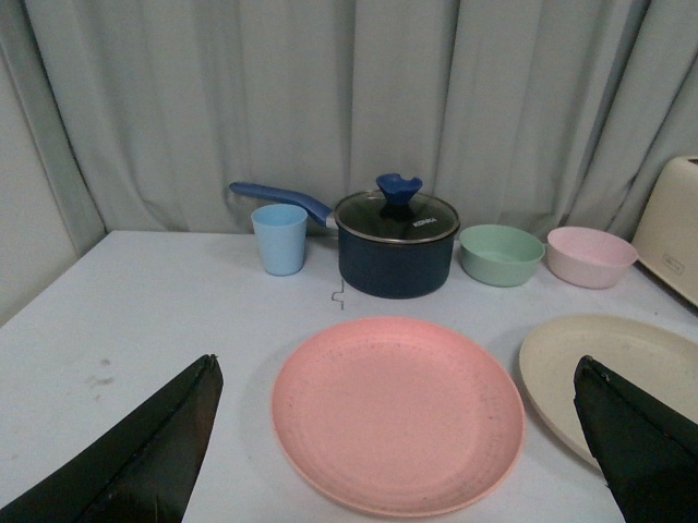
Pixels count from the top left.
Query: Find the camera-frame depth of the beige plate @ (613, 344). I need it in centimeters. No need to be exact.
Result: Maybe 49 cm.
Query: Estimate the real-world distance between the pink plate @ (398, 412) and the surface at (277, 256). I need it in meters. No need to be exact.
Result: About 0.28 m apart.
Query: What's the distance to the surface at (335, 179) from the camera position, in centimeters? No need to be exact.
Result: About 65 cm.
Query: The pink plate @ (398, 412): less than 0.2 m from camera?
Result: no
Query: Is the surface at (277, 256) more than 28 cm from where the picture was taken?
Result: yes
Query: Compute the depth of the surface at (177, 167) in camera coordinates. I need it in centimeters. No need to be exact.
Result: 64 cm from the camera.
